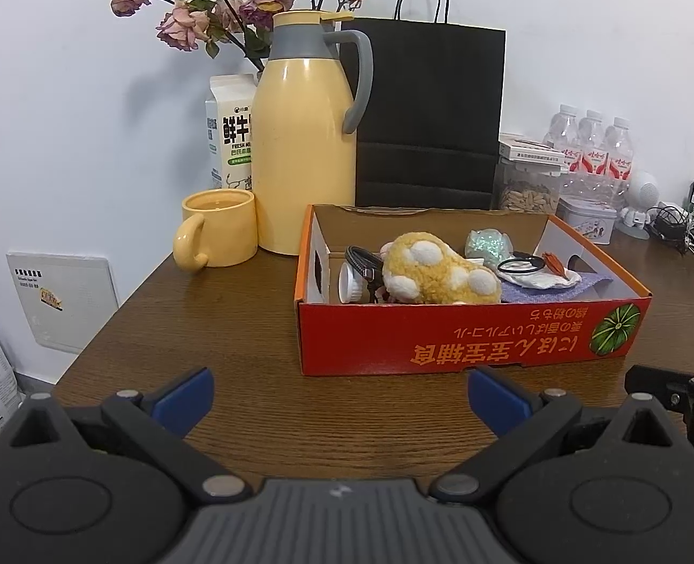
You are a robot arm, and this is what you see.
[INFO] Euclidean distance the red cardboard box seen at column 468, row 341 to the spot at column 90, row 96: 86.8 centimeters
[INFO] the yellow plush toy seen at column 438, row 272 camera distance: 30.9 centimeters
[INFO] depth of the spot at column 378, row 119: 57.7 centimeters
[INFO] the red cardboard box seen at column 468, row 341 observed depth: 30.3 centimeters
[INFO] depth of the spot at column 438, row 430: 26.9 centimeters
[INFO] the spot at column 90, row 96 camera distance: 66.7 centimeters
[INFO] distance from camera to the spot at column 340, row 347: 30.0 centimeters
